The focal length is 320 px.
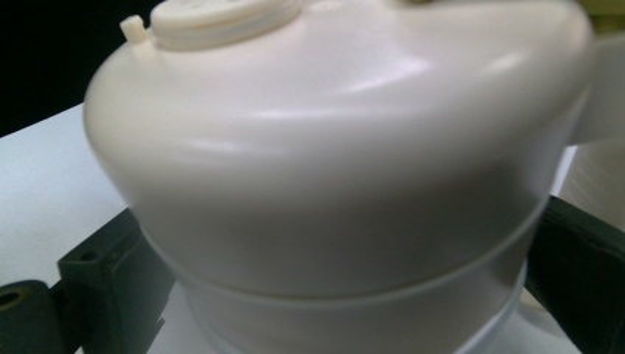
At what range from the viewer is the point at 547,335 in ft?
0.366

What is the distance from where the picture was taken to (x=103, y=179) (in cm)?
23.1

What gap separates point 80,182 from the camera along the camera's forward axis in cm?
23.3

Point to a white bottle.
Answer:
[354,322]

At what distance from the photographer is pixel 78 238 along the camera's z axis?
0.615 ft

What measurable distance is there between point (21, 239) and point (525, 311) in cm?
26.7

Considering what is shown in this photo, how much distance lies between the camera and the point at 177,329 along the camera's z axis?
0.135 m

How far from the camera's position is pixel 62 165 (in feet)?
0.833

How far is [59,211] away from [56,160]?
78 mm

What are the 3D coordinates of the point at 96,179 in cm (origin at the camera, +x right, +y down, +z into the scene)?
(-15.7, 0.1, 23.2)

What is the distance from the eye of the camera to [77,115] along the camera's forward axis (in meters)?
0.328

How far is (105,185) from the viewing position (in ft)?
0.739

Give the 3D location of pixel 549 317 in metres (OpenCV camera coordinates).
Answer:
(0.087, 0.051, 0.116)
